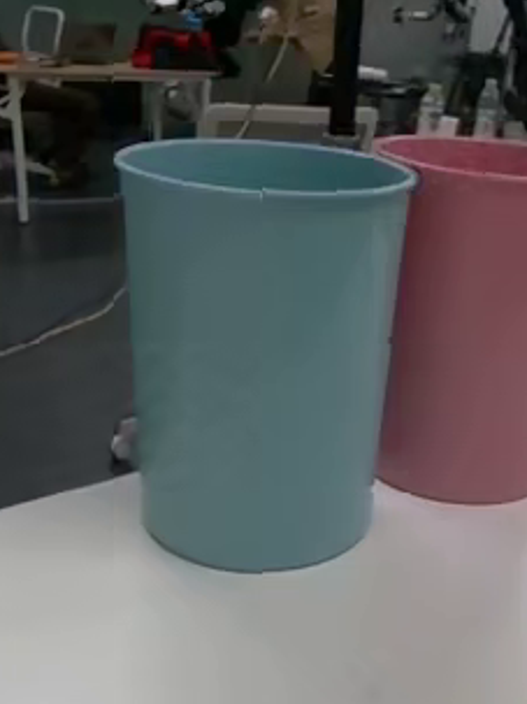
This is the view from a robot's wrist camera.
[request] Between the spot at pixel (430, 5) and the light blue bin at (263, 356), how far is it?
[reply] 8862 millimetres
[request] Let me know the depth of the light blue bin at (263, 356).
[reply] 484 millimetres
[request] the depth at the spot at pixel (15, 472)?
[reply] 2519 millimetres
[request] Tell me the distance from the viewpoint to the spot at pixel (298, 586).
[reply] 527 millimetres
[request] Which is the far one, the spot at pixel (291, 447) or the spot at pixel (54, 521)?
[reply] the spot at pixel (54, 521)
